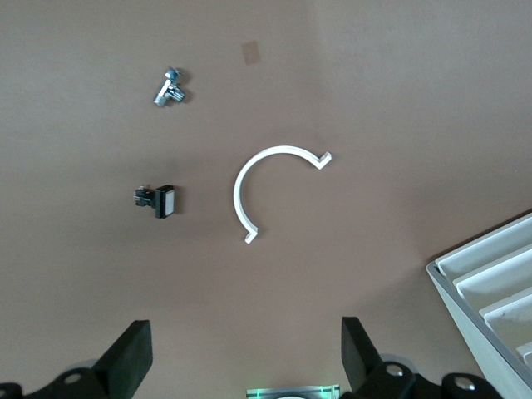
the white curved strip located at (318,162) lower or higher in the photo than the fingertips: higher
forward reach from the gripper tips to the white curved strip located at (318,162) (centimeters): 34
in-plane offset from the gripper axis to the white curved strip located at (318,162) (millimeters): right by 87 / up by 95
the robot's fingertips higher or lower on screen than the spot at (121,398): higher
